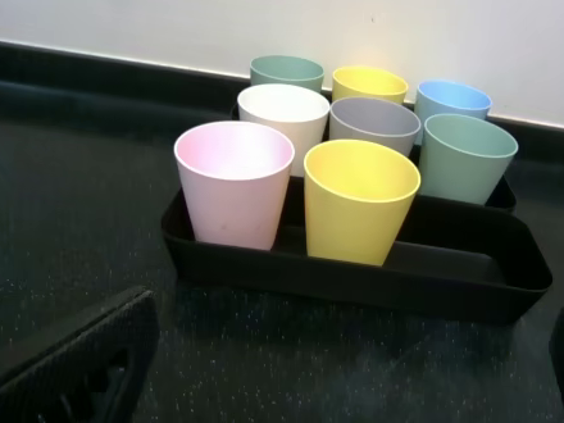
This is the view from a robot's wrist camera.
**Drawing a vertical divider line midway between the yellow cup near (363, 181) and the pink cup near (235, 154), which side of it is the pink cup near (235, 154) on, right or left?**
Left

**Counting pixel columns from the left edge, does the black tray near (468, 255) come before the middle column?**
No

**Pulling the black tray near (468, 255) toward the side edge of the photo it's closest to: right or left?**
Right

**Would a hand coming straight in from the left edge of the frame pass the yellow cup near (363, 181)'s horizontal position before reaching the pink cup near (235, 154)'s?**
No

